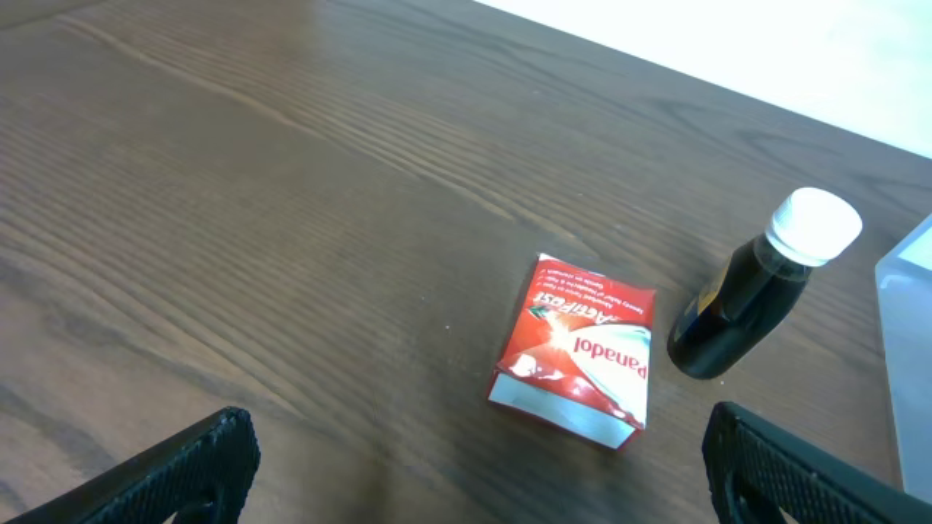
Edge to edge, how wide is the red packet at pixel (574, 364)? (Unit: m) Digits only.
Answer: 0.066
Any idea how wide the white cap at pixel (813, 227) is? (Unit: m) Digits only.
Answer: 0.035
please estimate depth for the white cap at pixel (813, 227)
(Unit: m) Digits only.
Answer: 0.197
